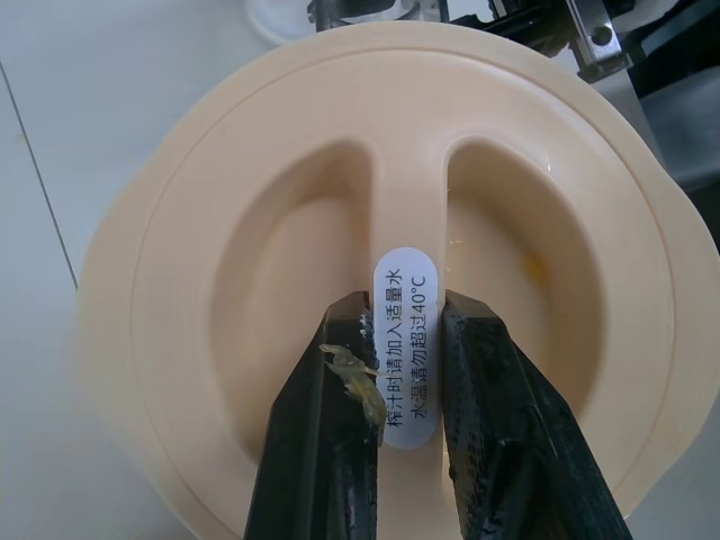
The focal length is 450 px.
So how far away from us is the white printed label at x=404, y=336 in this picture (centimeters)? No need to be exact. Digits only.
9
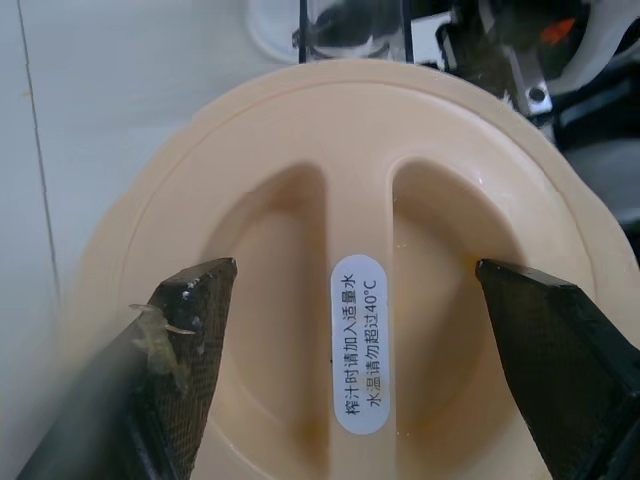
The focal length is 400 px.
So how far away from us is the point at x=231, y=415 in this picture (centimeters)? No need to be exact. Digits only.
10
